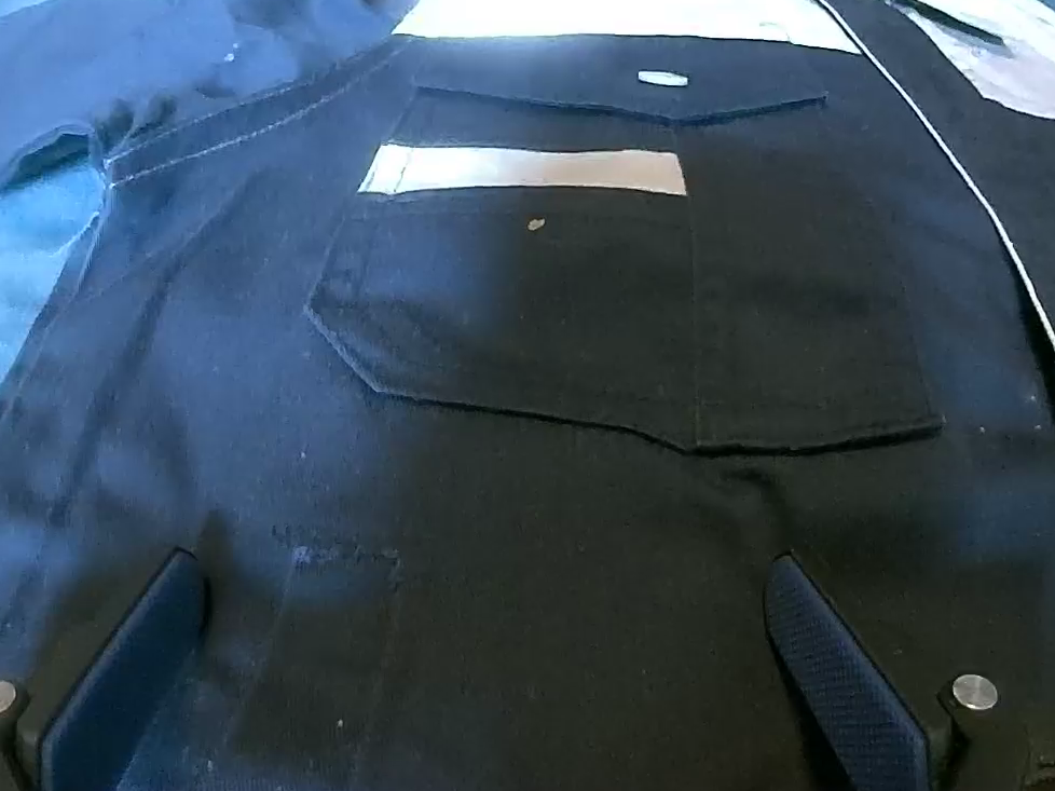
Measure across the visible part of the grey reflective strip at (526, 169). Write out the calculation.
Real size ≈ 8.7 cm
Opposite edges: (370, 169), (682, 170)
Size in the image = sqrt((682 - 370)^2 + (170 - 169)^2) = 312 px
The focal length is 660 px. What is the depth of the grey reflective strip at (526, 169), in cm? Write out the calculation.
Distance from the camera = focal length * real size / size in the image = 660 * 8.7 / 312 = 18.4 cm
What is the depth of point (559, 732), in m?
0.09
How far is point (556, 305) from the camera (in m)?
0.14
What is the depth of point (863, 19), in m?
0.24
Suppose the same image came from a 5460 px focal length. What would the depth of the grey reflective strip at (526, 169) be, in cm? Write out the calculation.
Distance from the camera = focal length * real size / size in the image = 5460 * 8.7 / 312 = 152.2 cm
